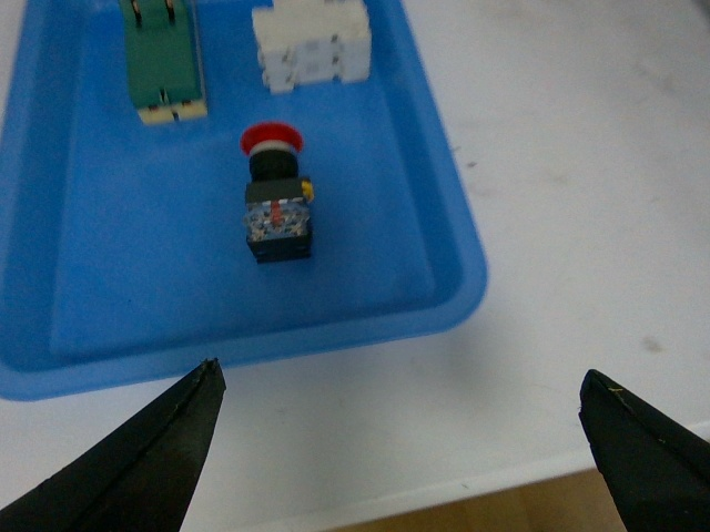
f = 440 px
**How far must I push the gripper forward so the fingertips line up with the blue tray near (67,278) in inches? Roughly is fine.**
6

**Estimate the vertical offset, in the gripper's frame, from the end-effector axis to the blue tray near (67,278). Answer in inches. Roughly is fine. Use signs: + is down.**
3

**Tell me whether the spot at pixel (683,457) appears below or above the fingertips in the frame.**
Below

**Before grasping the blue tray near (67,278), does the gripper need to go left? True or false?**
True

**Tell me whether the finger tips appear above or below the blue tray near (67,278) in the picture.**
Below

